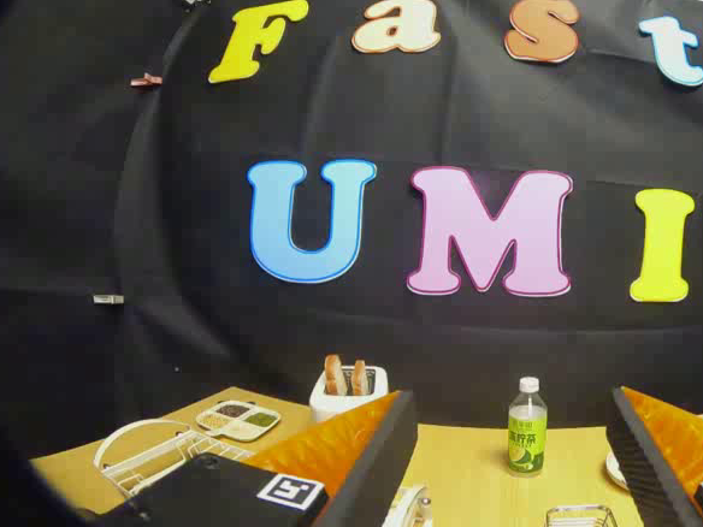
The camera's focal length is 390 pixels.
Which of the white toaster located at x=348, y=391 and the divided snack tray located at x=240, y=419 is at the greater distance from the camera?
divided snack tray

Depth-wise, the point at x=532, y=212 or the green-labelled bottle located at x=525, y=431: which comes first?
green-labelled bottle located at x=525, y=431

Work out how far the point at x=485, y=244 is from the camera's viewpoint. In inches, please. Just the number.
30.6

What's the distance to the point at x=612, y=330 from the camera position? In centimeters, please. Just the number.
70.1

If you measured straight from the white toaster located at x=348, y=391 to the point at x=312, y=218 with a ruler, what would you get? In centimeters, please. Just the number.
44.0

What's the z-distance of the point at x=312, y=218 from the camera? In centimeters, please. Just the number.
89.0

